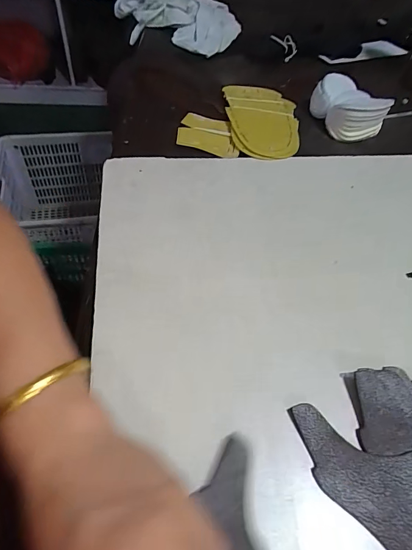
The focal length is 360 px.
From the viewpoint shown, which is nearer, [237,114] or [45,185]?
[237,114]

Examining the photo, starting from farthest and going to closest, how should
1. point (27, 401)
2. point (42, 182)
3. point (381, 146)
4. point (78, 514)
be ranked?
point (42, 182)
point (381, 146)
point (27, 401)
point (78, 514)

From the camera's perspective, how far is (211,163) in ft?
1.472

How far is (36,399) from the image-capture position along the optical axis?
19.6 cm

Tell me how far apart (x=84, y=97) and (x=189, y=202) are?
1.814 m

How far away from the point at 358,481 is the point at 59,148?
1.326 m

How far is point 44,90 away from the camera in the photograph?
6.025 ft

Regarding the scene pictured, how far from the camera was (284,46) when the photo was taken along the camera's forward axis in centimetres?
68.0

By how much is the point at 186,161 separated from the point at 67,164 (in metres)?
1.033

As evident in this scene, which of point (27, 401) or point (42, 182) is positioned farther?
point (42, 182)

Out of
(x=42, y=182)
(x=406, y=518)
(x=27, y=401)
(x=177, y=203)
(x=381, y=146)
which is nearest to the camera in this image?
(x=27, y=401)

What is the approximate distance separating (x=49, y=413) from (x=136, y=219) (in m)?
0.226

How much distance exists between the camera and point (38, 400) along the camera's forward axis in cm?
19.6

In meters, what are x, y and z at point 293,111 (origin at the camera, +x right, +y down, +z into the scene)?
(0.135, -0.252, 0.551)

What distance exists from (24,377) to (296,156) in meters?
0.411

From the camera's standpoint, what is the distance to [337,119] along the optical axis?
20.49 inches

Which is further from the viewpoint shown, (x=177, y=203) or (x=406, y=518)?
(x=177, y=203)

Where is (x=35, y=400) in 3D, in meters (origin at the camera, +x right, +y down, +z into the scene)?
(-0.093, 0.068, 0.195)

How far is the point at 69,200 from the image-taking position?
1.442 m

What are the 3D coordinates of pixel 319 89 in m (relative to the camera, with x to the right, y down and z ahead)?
(0.170, -0.278, 0.537)

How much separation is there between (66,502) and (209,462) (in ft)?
0.340

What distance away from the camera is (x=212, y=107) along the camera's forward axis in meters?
0.529

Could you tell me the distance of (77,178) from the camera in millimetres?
1371
